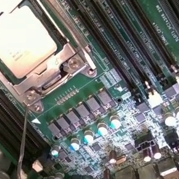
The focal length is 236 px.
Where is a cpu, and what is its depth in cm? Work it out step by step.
Pixel: (21, 40)
Edges: (1, 16), (39, 63)
Size in pixels = sqrt((39 - 1)^2 + (63 - 16)^2) = 60 px
True size ≈ 4.3 cm
Depth = focal length * true size / size in pixels = 236 * 4.3 / 60 = 16.9 cm
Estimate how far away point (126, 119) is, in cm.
19.5
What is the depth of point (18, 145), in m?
0.224
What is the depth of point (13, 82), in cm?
19.6
